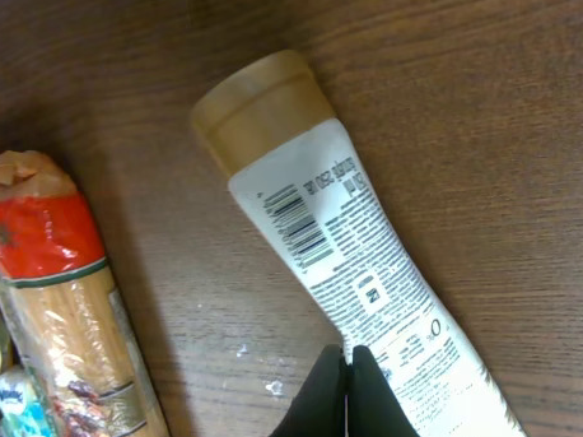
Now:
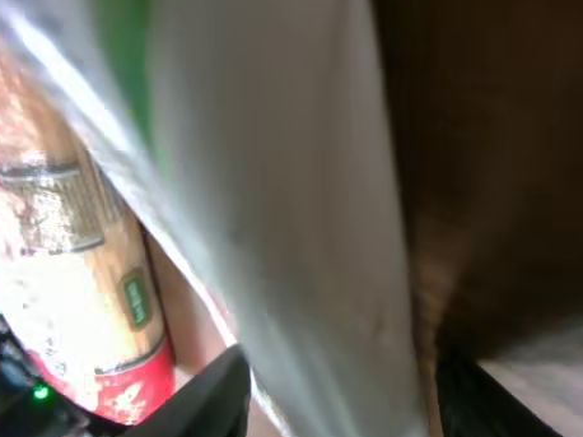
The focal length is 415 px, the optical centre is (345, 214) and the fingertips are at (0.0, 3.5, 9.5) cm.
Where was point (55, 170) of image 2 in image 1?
[124, 386]
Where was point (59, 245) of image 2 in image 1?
[123, 431]
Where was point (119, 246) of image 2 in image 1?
[153, 423]
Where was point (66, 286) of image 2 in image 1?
out of view
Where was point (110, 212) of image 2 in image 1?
[147, 404]
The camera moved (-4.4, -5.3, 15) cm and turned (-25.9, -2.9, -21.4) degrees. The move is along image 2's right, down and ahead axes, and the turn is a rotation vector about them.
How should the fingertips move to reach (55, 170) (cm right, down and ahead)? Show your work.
In image 1: (124, 386)
Lens distortion: small
Without the rotation = (124, 386) rotated by (25.9, 2.9, 21.4) degrees = (147, 110)
Shift in x = 147 - 55 = 92 px
Pixels from centre = 147 - 345 = -198 px
Depth = (focal length · move right - pixels from centre · move ahead) / shift = (415 · (-4.4) - (-198) · 15) / 92 = (-1826 - (-2970)) / 92 = 1144 / 92 = 12.4 cm
Right of the camera ≈ -8.8 cm
Down from the camera ≈ -1.4 cm
From the fingertips = (right, down, depth) - fingertips = (-8.8, -1.4, 12.4) - (0.0, 3.5, 9.5) = (-8.8, -4.9, 2.9) cm
Between the fingers? no
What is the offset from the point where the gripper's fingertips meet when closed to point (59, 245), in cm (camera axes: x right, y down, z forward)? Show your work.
In image 1: (123, 431)
Lens distortion: small
Without the rotation = (123, 431) rotated by (25.9, 2.9, 21.4) degrees = (140, 148)
Shift in y = 148 - 245 = -97 px
Pixels from centre = 148 - 214 = -66 px
Depth = (focal length · move down - pixels from centre · move ahead) / shift = (415 · (-5.3) - (-66) · 15) / (-97) = (-2199.5 - (-990)) / (-97) = -1209.5 / (-97) = 12.5 cm
Right of the camera = (x - centre x) · depth / focal length = (59 - 345) · 12.5 / 415 = -8.6 cm
Down from the camera = (y - centre y) · depth / focal length = (245 - 214) · 12.5 / 415 = 0.9 cm
From the fingertips = (right, down, depth) - fingertips = (-8.6, 0.9, 12.5) - (0.0, 3.5, 9.5) = (-8.6, -2.6, 3.0) cm
Between the fingers? no
